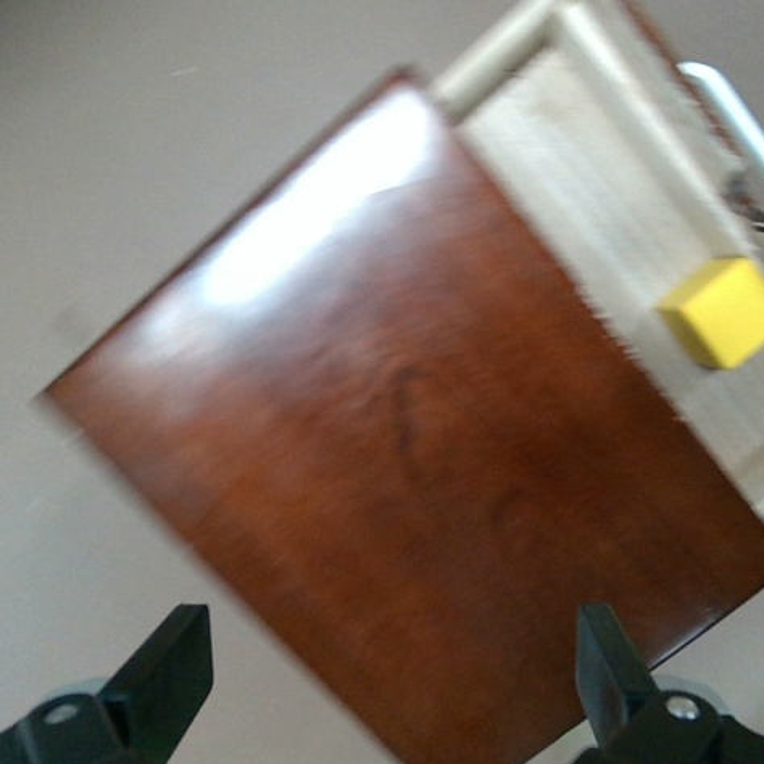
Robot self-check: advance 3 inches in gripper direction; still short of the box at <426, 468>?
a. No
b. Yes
b. Yes
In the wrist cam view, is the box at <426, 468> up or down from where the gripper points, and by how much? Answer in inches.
Up: 0.3 inches
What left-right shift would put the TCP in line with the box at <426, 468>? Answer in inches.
Right: 0.3 inches
